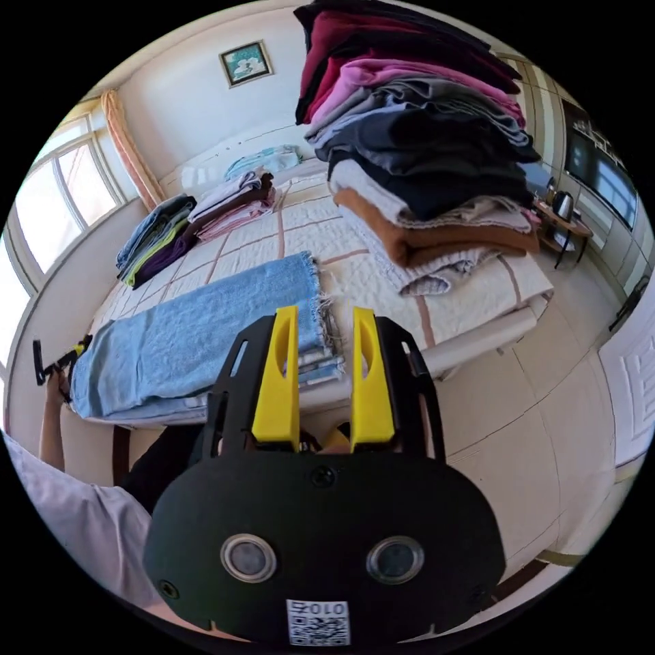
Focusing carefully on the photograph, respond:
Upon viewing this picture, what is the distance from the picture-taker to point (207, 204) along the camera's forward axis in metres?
0.504

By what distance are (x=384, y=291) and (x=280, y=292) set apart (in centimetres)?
16.5

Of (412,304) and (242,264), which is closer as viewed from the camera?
(412,304)

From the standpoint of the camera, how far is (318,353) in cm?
22.7

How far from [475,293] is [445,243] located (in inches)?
3.90

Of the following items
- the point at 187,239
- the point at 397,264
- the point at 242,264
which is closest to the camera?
the point at 397,264

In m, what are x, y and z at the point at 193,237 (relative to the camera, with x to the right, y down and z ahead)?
(-0.527, -0.386, 0.594)

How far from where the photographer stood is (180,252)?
598 millimetres

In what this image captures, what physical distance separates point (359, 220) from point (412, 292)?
18.5 centimetres

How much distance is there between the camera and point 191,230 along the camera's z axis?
54.3 centimetres

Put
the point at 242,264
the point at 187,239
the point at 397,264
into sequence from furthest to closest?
the point at 187,239
the point at 242,264
the point at 397,264

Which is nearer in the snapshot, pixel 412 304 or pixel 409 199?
pixel 409 199

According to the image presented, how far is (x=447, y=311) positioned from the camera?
247mm

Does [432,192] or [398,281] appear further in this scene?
[398,281]

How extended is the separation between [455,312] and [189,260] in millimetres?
782

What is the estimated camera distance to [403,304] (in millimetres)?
259

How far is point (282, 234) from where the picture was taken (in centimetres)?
46.1

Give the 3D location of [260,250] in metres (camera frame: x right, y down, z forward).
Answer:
(-0.163, -0.211, 0.436)

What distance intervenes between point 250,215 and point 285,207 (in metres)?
0.130

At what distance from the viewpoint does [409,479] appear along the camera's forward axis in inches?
1.66

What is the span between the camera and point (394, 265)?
250 millimetres

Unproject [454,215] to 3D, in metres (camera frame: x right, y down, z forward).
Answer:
(0.170, -0.157, 0.189)

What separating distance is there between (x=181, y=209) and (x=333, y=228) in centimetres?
71.7
